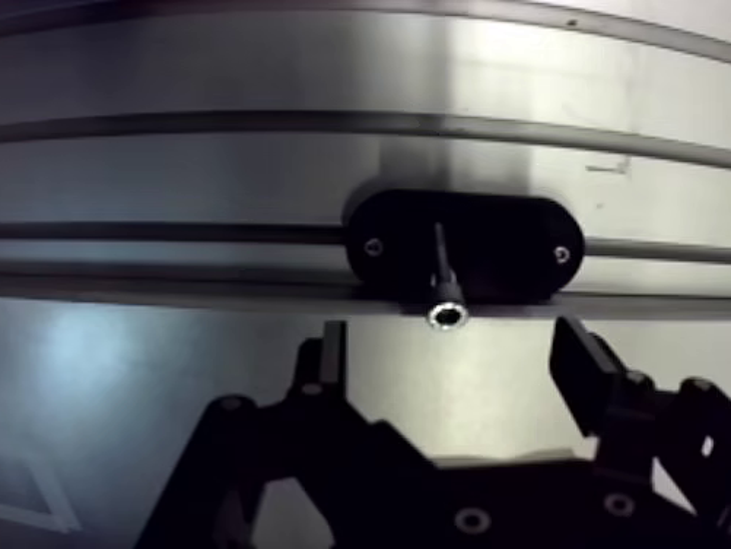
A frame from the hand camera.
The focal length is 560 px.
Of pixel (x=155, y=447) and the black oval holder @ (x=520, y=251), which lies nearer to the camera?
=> The black oval holder @ (x=520, y=251).
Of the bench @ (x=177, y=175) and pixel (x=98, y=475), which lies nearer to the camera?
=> The bench @ (x=177, y=175).
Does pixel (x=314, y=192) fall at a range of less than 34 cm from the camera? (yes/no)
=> Yes.
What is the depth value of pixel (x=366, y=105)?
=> ~21.4 cm.
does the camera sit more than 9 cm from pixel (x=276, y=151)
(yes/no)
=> Yes.
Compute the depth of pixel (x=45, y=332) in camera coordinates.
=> ~25.1 cm.
